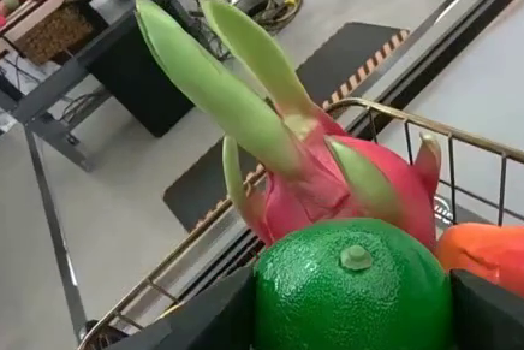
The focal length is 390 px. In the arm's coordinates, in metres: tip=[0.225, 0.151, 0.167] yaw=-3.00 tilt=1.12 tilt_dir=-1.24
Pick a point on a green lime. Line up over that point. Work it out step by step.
Green lime: pixel (352, 321)
Where the gripper would land: (353, 286)
Error right in the image ≈ 0.003 m
Error up in the image ≈ -0.019 m
Image right, in the arm's axes = (cos(yaw), sin(yaw)) = (cos(-3.00), sin(-3.00)) = (-0.990, -0.141)
Image up, in the arm's axes = (-sin(yaw), cos(yaw)) = (0.141, -0.990)
Move = error right * image right + error up * image up = 0.003 * (-0.990, -0.141) + (-0.019) * (0.141, -0.990) = (-0.006, 0.018) m
New position = tip + move = (0.225, 0.151) + (-0.006, 0.018) = (0.219, 0.169) m
Distance to move = sqrt((-0.006)^2 + 0.018^2) = 0.019 m
Lined up already (within 0.02 m)? 0.019 < 0.02, so yes
